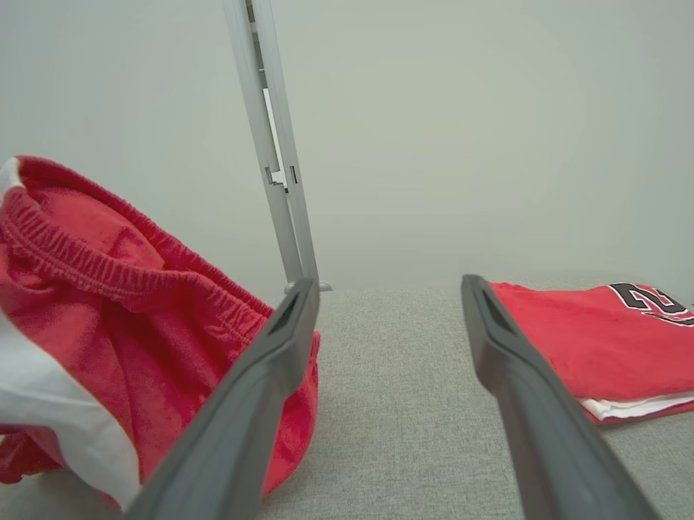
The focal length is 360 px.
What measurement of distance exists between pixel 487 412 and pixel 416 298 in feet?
0.64

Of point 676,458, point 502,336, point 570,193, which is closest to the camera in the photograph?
point 502,336

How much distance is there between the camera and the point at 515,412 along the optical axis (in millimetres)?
68

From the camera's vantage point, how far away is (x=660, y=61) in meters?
0.59

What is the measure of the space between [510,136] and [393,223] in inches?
11.23

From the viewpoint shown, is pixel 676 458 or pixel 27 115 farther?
pixel 27 115

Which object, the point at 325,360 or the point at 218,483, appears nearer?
the point at 218,483

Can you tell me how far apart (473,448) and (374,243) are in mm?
560

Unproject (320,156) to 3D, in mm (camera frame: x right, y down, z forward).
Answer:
(-50, -206, 712)

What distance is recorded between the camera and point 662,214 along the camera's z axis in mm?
697

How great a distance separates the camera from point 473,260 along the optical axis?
76.8cm

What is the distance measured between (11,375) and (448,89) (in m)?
0.69

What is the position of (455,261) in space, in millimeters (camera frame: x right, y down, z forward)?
(242, 2, 773)

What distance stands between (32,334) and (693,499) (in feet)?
1.18

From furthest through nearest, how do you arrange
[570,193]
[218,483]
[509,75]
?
1. [570,193]
2. [509,75]
3. [218,483]

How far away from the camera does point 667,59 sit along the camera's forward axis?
58.9cm

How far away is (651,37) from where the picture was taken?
0.58m

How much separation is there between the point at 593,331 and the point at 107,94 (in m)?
0.89

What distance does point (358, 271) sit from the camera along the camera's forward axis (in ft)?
2.65

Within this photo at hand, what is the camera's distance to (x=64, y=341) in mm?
165

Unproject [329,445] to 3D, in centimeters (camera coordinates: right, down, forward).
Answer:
(-1.2, 13.4, 26.0)

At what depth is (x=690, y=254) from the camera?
72.2cm

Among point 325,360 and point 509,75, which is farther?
point 509,75
